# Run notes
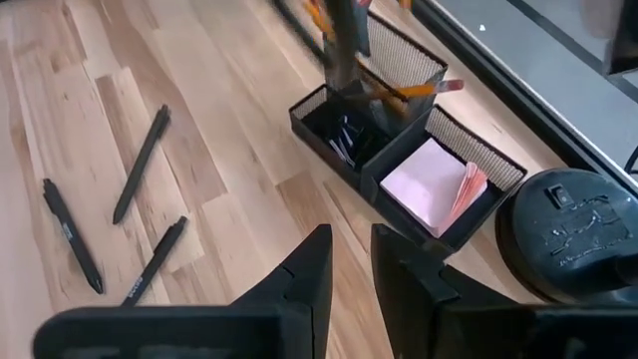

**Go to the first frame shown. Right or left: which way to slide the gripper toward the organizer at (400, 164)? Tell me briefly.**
The organizer at (400, 164) is positioned to the gripper's right.

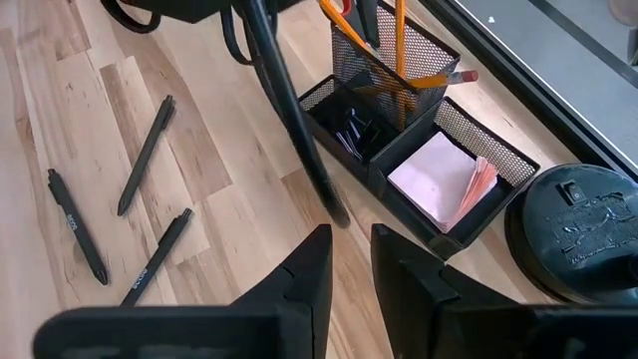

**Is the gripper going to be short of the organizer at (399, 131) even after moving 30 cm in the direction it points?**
no

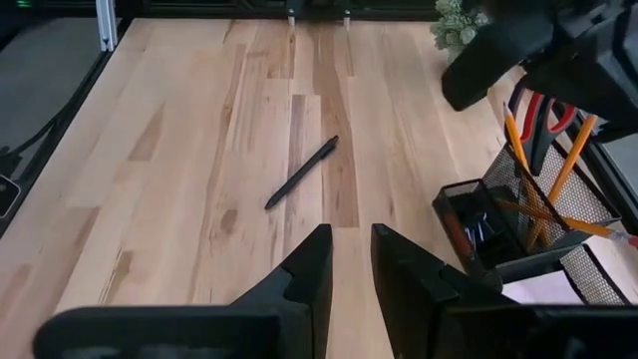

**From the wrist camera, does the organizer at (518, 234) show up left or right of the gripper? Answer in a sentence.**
For alignment with the organizer at (518, 234), the direction of travel is right.

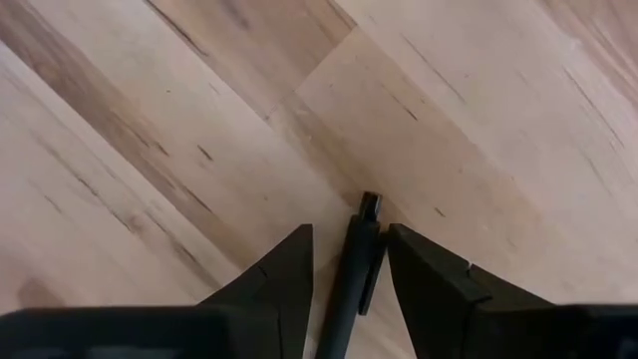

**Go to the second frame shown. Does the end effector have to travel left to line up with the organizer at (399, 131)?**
no

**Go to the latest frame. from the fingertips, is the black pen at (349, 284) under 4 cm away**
yes

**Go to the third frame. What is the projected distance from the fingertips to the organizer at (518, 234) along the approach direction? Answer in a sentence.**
Depth-wise, along the approach, the organizer at (518, 234) lies in front of the fingers by 19.8 cm.

